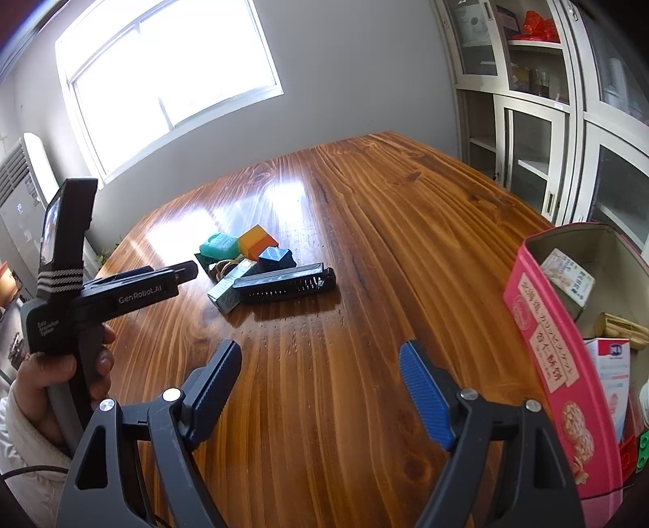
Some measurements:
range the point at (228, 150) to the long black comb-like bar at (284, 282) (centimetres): 123.9
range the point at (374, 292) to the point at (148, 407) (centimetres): 20.1
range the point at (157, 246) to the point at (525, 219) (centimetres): 68.5
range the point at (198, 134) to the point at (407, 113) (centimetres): 114.2
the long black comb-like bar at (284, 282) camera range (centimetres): 23.4
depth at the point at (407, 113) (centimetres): 109.6
